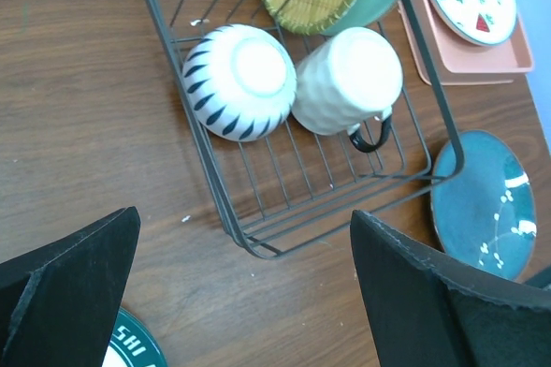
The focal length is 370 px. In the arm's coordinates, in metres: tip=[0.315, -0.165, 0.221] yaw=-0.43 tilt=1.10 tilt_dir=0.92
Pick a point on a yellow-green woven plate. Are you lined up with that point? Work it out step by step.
Yellow-green woven plate: pixel (308, 0)
Spot straight below the gripper: (162, 226)
Error right in the picture ≈ 0.122 m
Error up in the picture ≈ 0.225 m
Picture right, in the arm's axes = (cos(yaw), sin(yaw)) = (cos(-0.43), sin(-0.43)) = (0.909, -0.417)
Picture up, in the arm's axes = (-sin(yaw), cos(yaw)) = (0.417, 0.909)
Move = error right × picture right + error up × picture up = 0.122 × (0.909, -0.417) + 0.225 × (0.417, 0.909) = (0.205, 0.154) m
New position = tip + move = (0.315, -0.165) + (0.205, 0.154) = (0.520, -0.011) m
Length of the move = √(0.205² + 0.154²) = 0.256 m
Lined up (within 0.02 m)? 0.256 ≥ 0.02, so no
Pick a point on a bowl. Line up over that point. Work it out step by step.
Bowl: pixel (239, 78)
Spot straight below the gripper: (162, 226)
Error right in the picture ≈ 0.046 m
Error up in the picture ≈ 0.122 m
Picture right, in the arm's axes = (cos(yaw), sin(yaw)) = (cos(-0.43), sin(-0.43)) = (0.909, -0.417)
Picture up, in the arm's axes = (-sin(yaw), cos(yaw)) = (0.417, 0.909)
Move = error right × picture right + error up × picture up = 0.046 × (0.909, -0.417) + 0.122 × (0.417, 0.909) = (0.093, 0.092) m
New position = tip + move = (0.315, -0.165) + (0.093, 0.092) = (0.408, -0.073) m
Length of the move = √(0.093² + 0.092²) = 0.131 m
Lined up before the move (within 0.02 m)? 0.131 ≥ 0.02, so no
